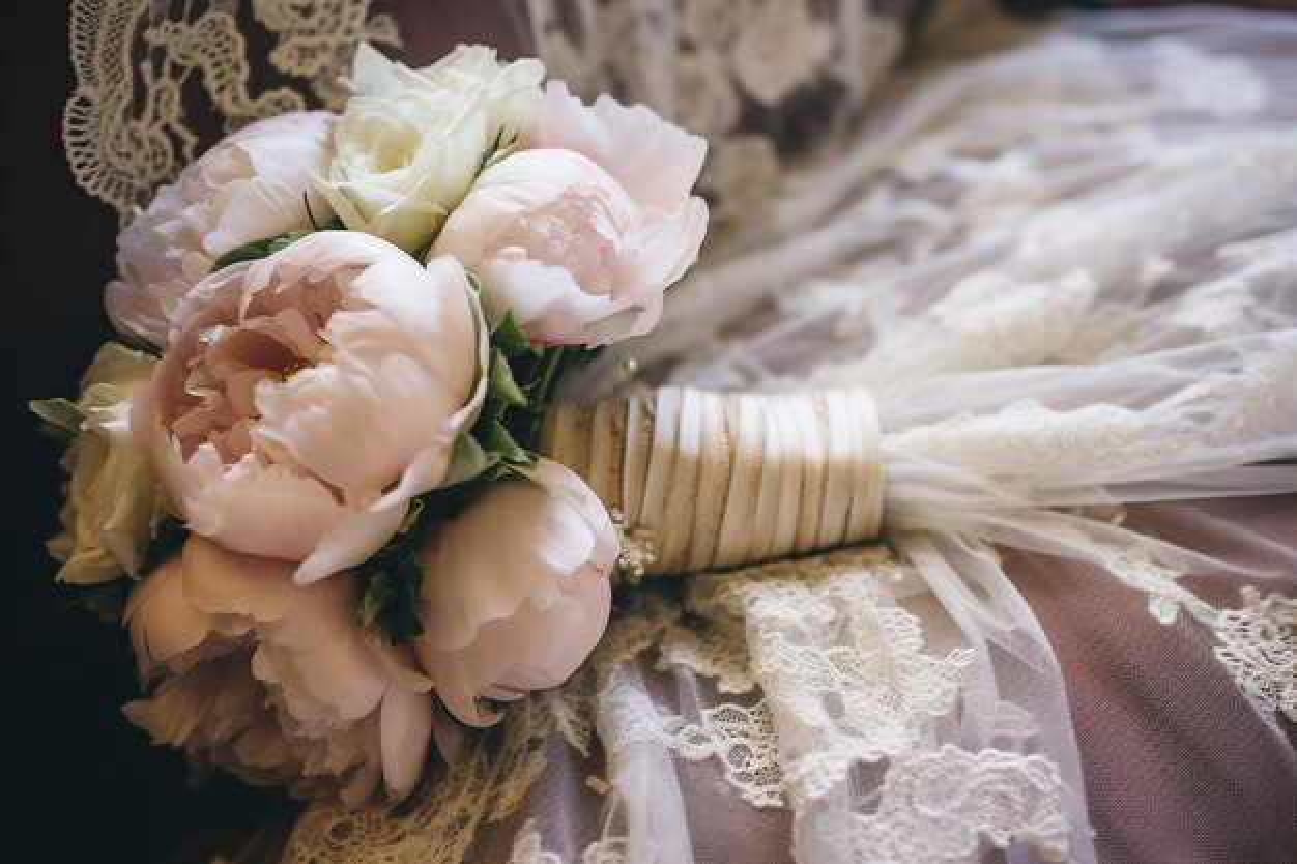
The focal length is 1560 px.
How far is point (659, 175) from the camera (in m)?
0.489
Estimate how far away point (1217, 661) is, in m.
0.456
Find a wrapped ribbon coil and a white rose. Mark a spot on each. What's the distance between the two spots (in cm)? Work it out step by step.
Wrapped ribbon coil: pixel (728, 471), depth ≈ 50.4 cm
White rose: pixel (106, 475), depth ≈ 45.3 cm
Gap across the image ≈ 18.3 cm
Depth gap = 50.4 − 45.3 = 5.1 cm
Total distance = √(gap across the image² + depth gap²) = √(18.3² + 5.1²) = 19.0 cm
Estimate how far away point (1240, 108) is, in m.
0.660
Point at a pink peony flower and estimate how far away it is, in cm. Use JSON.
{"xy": [313, 398], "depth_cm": 41.2}
